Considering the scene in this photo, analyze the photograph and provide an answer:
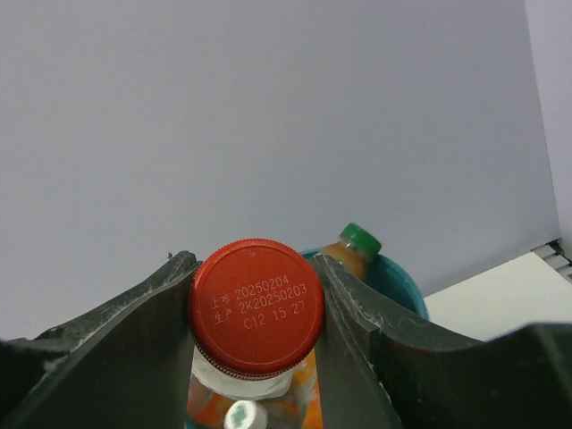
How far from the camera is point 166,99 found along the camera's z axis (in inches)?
18.85

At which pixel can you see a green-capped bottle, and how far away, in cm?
(357, 243), 36.9 cm

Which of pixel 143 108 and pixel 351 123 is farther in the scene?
pixel 351 123

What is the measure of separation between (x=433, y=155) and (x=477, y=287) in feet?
0.80

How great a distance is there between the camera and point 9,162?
490 millimetres

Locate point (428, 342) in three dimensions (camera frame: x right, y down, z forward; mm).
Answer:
(25, 22, 69)

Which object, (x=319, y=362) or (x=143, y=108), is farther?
(x=143, y=108)

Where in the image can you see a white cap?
(243, 414)

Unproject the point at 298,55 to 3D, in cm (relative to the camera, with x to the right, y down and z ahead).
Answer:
(1.5, -19.4, 47.6)

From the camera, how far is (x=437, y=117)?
53.6 cm

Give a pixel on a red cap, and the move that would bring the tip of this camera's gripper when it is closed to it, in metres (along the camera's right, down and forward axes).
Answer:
[256, 306], offset (0.004, 0.007, -0.043)

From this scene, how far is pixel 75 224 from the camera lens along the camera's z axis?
21.51 inches

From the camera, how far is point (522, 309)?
580 mm

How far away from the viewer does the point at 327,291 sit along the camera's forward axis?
0.369ft

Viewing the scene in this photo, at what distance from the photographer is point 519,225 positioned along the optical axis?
0.64 m

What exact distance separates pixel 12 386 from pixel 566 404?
0.175 ft

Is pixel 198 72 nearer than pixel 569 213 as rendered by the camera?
Yes

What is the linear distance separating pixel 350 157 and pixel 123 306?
1.606 ft

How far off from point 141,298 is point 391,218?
1.803ft

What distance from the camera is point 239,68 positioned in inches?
18.62
